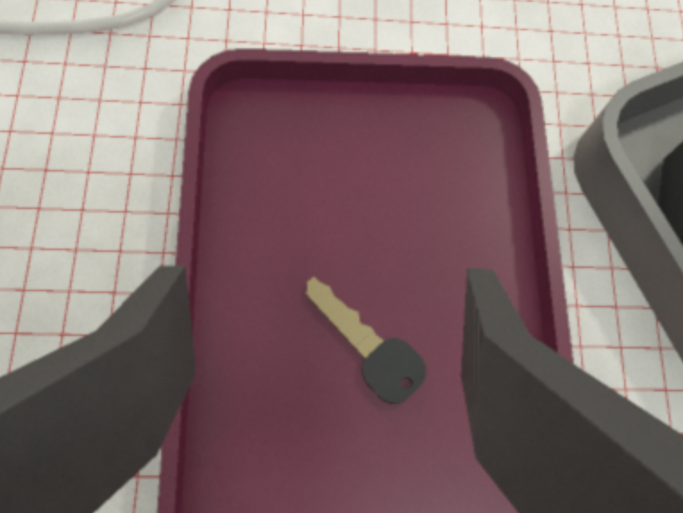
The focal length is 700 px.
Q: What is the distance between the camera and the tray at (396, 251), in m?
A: 0.251m.
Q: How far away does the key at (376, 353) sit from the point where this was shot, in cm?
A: 23.6cm.
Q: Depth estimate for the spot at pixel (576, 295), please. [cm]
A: 25.2cm.
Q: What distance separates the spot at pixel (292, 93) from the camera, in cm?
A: 26.8cm.
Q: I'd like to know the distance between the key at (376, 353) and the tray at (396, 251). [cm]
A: 3.8cm.
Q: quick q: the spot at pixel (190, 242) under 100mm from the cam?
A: No.
